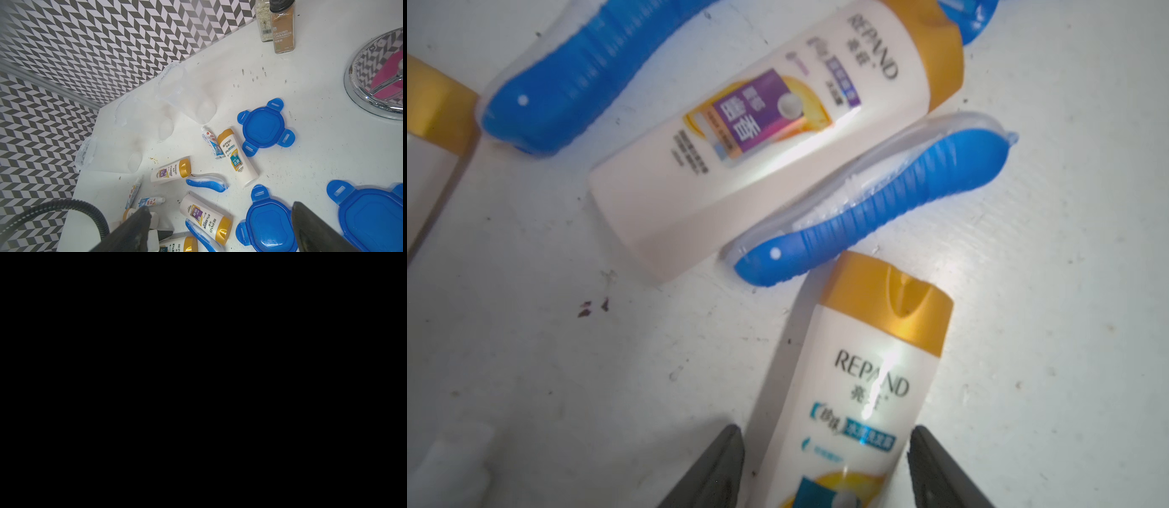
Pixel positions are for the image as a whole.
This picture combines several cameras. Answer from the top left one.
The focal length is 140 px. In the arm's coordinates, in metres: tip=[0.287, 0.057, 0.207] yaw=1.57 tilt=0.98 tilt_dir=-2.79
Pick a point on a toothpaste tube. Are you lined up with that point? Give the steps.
Toothpaste tube: pixel (212, 142)
Spot straight below the gripper: (262, 206)
Offset right in the picture ≈ -0.092 m
Offset up in the picture ≈ 0.123 m
Picture right, in the arm's axes = (cos(yaw), sin(yaw)) = (cos(1.57), sin(1.57)) = (0.001, 1.000)
Picture up, in the arm's axes = (-sin(yaw), cos(yaw)) = (-1.000, 0.001)
Move = offset right × picture right + offset up × picture up = -0.092 × (0.001, 1.000) + 0.123 × (-1.000, 0.001) = (-0.123, -0.092) m
Target = tip + move = (0.287, 0.057) + (-0.123, -0.092) = (0.164, -0.035) m
Distance to move = √((-0.123)² + (-0.092)²) = 0.154 m
Lined up (within 0.02 m)? 0.154 ≥ 0.02, so no
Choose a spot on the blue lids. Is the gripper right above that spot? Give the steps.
Blue lids: pixel (264, 126)
Spot straight below the gripper: (262, 206)
Offset right in the picture ≈ 0.026 m
Offset up in the picture ≈ 0.140 m
Picture right, in the arm's axes = (cos(yaw), sin(yaw)) = (cos(1.57), sin(1.57)) = (0.001, 1.000)
Picture up, in the arm's axes = (-sin(yaw), cos(yaw)) = (-1.000, 0.001)
Move = offset right × picture right + offset up × picture up = 0.026 × (0.001, 1.000) + 0.140 × (-1.000, 0.001) = (-0.140, 0.026) m
Target = tip + move = (0.287, 0.057) + (-0.140, 0.026) = (0.147, 0.083) m
Distance to move = √((-0.140)² + 0.026²) = 0.142 m
Lined up (within 0.02 m)? 0.142 ≥ 0.02, so no
